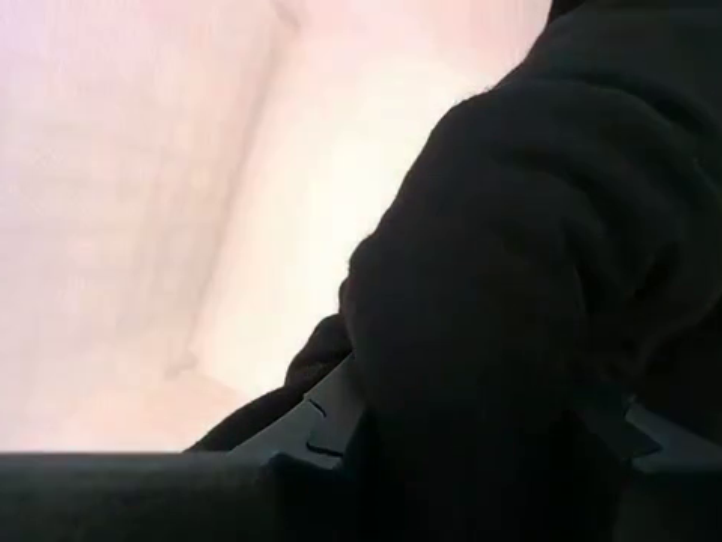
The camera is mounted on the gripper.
Which of the spot at pixel x=321, y=493 and the spot at pixel x=495, y=465 is the camera farther from? Reply in plain English.
Between the spot at pixel x=321, y=493 and the spot at pixel x=495, y=465, the more distant from the lens is the spot at pixel x=495, y=465.
Checking: how far is the spot at pixel x=300, y=244 from my camera right now? Reply in plain English.
The camera is separated from the spot at pixel x=300, y=244 by 323 mm.
So how far is the spot at pixel x=373, y=414 from the spot at pixel x=495, y=465? Reply in plain English.
The real-world distance between the spot at pixel x=373, y=414 and the spot at pixel x=495, y=465 is approximately 19 mm.
